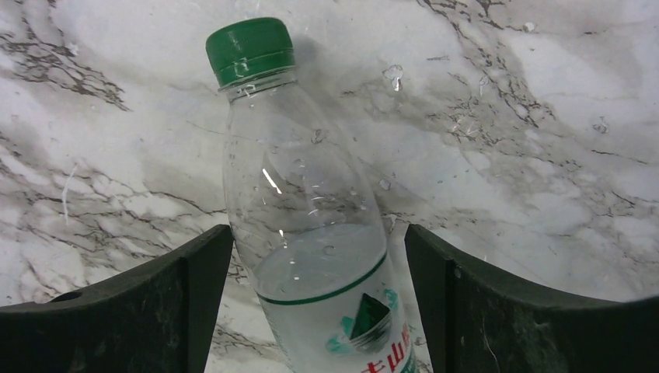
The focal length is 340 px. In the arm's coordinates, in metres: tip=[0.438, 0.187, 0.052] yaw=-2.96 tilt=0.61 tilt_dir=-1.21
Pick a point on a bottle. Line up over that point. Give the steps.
Bottle: pixel (303, 211)
Spot straight below the gripper: (316, 230)
Offset right in the picture ≈ -0.003 m
Offset up in the picture ≈ 0.014 m
Picture right, in the arm's axes = (cos(yaw), sin(yaw)) = (cos(-2.96), sin(-2.96)) = (-0.984, -0.181)
Picture up, in the arm's axes = (-sin(yaw), cos(yaw)) = (0.181, -0.984)
Move = offset right × picture right + offset up × picture up = -0.003 × (-0.984, -0.181) + 0.014 × (0.181, -0.984) = (0.005, -0.013) m
Target = tip + move = (0.438, 0.187) + (0.005, -0.013) = (0.443, 0.174) m
Length of the move = √(0.005² + (-0.013)²) = 0.014 m
Lined up already (within 0.02 m)? 0.014 < 0.02, so yes
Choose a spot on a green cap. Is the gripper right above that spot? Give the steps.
Green cap: pixel (250, 46)
Spot straight below the gripper: (316, 230)
Offset right in the picture ≈ -0.021 m
Offset up in the picture ≈ 0.075 m
Picture right, in the arm's axes = (cos(yaw), sin(yaw)) = (cos(-2.96), sin(-2.96)) = (-0.984, -0.181)
Picture up, in the arm's axes = (-sin(yaw), cos(yaw)) = (0.181, -0.984)
Move = offset right × picture right + offset up × picture up = -0.021 × (-0.984, -0.181) + 0.075 × (0.181, -0.984) = (0.034, -0.070) m
Target = tip + move = (0.438, 0.187) + (0.034, -0.070) = (0.472, 0.117) m
Length of the move = √(0.034² + (-0.070)²) = 0.078 m
Lined up (within 0.02 m)? 0.078 ≥ 0.02, so no
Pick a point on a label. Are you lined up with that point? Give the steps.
Label: pixel (339, 330)
Spot straight below the gripper: (316, 230)
Offset right in the picture ≈ 0.013 m
Offset up in the picture ≈ -0.030 m
Picture right, in the arm's axes = (cos(yaw), sin(yaw)) = (cos(-2.96), sin(-2.96)) = (-0.984, -0.181)
Picture up, in the arm's axes = (-sin(yaw), cos(yaw)) = (0.181, -0.984)
Move = offset right × picture right + offset up × picture up = 0.013 × (-0.984, -0.181) + (-0.030) × (0.181, -0.984) = (-0.018, 0.027) m
Target = tip + move = (0.438, 0.187) + (-0.018, 0.027) = (0.420, 0.214) m
Length of the move = √((-0.018)² + 0.027²) = 0.032 m
Lined up (within 0.02 m)? 0.032 ≥ 0.02, so no
